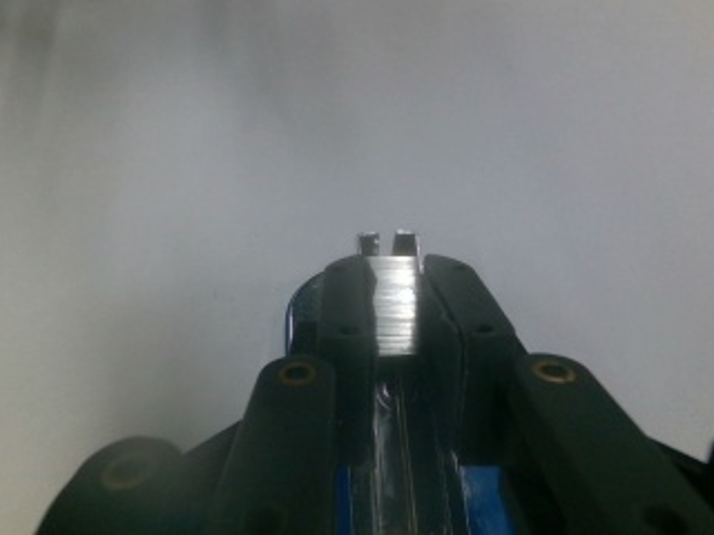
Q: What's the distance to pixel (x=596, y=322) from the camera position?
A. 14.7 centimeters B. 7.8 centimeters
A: A
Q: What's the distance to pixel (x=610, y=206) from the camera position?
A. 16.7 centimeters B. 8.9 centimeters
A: A
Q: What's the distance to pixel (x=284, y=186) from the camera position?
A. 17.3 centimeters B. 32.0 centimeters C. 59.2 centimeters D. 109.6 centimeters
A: A
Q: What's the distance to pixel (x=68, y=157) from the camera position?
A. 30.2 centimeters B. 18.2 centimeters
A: B
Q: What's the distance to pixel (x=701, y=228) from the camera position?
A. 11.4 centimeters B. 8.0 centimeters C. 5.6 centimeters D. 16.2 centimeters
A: D
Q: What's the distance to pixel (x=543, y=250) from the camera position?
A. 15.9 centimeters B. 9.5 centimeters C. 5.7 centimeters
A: A
